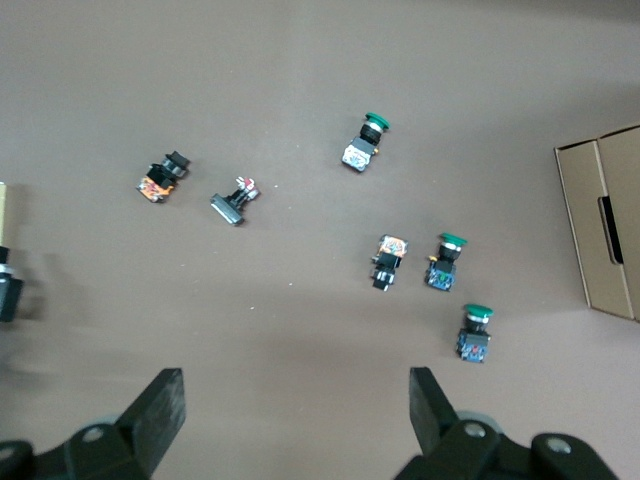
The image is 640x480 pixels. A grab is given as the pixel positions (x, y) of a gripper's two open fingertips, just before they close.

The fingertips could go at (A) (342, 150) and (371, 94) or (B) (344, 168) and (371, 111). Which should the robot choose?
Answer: B

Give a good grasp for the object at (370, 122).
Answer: [[349, 134], [383, 154]]

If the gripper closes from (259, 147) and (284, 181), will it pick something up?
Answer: No

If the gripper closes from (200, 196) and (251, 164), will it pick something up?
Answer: No

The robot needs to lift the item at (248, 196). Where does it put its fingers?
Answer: [[231, 173], [240, 228]]

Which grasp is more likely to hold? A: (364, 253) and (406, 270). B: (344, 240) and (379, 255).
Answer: A

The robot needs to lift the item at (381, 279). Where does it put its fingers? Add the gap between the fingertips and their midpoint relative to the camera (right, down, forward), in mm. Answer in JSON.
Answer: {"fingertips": [[367, 256], [403, 269]], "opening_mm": 55, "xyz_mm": [90, 31, 558]}

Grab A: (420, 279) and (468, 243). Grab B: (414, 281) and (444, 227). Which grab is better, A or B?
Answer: A

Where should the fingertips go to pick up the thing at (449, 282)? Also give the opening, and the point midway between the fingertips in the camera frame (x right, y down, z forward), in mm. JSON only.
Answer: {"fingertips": [[424, 255], [460, 266]], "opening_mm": 54, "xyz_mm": [172, 28, 556]}

